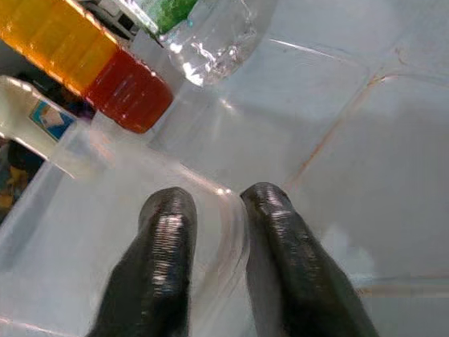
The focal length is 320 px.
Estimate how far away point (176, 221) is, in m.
0.074
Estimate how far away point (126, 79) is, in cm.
26.8
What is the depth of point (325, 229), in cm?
11.2
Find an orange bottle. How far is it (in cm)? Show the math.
Pixel: (42, 23)
Edges: (45, 70), (87, 13)
Span in the image = √((87 − 45)² + (70 − 13)²) = 71 px
Physical span ≈ 5.6 cm
Depth = focal length × physical span ÷ span in the image = 320 × 5.6 ÷ 71 = 25.2 cm
